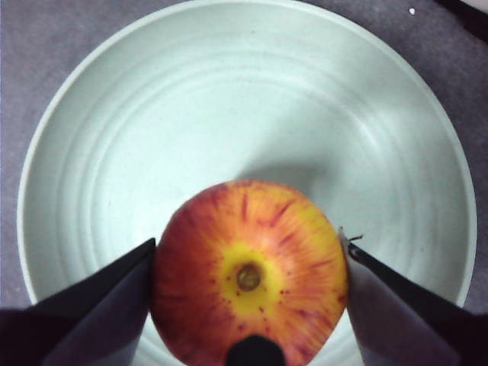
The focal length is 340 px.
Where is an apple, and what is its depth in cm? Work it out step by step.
Pixel: (249, 262)
Opposite edges: (152, 272), (346, 272)
Size in pixels = 346 - 152 = 194 px
Real size ~ 6.2 cm
Depth = focal length * real size / size in pixels = 340 * 6.2 / 194 = 10.9 cm
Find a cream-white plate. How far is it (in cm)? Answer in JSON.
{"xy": [207, 93], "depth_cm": 16.8}
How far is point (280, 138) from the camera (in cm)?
17.0
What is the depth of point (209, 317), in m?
0.10
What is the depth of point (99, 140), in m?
0.17
